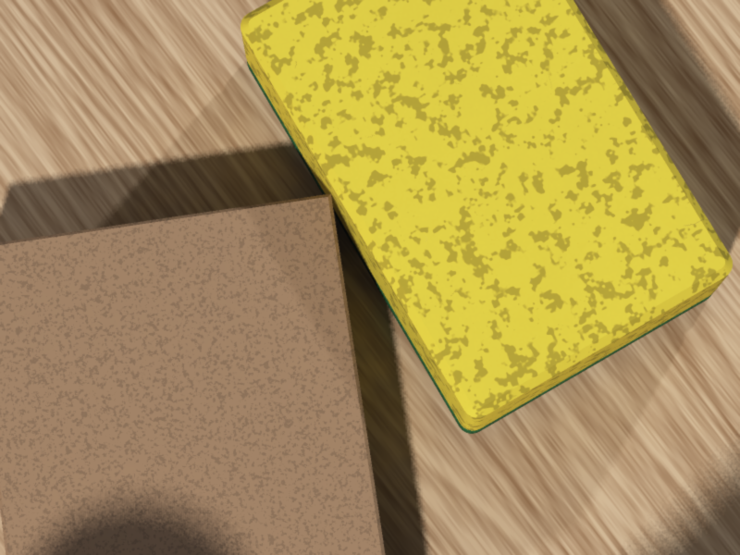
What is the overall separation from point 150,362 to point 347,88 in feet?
0.260

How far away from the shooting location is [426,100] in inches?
22.94

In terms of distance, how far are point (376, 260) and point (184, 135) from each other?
70mm

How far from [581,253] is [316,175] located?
0.070 metres

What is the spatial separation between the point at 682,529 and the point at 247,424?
0.110 metres

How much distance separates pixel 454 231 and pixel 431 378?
0.046 metres

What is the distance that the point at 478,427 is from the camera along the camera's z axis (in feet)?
1.950

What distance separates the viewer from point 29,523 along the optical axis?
0.578 metres

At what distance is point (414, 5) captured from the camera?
587 mm

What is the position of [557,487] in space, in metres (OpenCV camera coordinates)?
(0.046, 0.051, 0.604)

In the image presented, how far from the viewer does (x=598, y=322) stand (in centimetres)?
57.4

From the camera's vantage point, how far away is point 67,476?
1.901 feet

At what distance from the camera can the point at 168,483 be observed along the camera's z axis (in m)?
0.579

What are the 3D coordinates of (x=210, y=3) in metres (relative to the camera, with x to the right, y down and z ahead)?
(-0.040, -0.069, 0.625)

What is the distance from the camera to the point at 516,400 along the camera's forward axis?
581 millimetres

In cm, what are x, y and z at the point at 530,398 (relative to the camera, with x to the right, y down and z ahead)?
(3.9, 2.9, 59.5)

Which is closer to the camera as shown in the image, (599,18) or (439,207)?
(439,207)

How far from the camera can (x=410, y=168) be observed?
58.0cm

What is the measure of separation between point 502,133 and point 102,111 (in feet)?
0.347

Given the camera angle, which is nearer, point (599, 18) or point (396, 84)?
point (396, 84)
